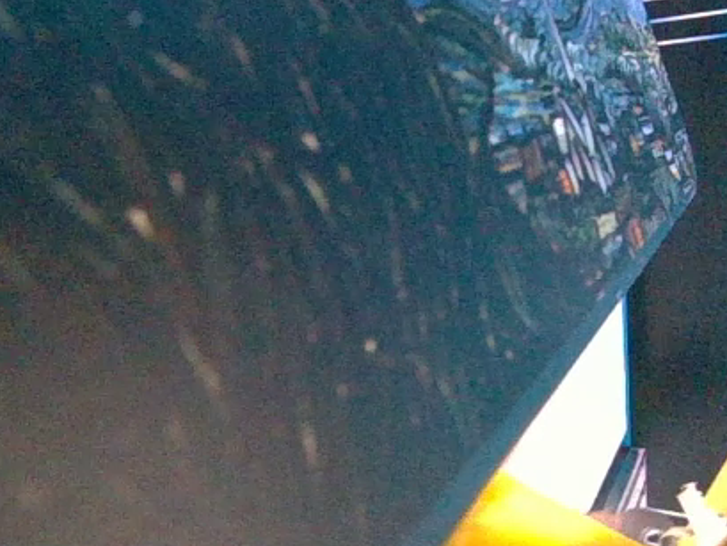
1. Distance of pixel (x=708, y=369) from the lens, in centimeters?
Close to 60.3 centimeters.
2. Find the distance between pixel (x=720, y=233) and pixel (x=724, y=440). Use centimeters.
Approximately 18.6 centimeters.
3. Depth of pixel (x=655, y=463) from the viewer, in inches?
Somewhere near 25.5 inches.
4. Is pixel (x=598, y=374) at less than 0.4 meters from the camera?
No
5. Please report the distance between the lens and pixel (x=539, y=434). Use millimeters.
386 millimeters, roughly.
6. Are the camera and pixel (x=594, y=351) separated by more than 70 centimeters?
No
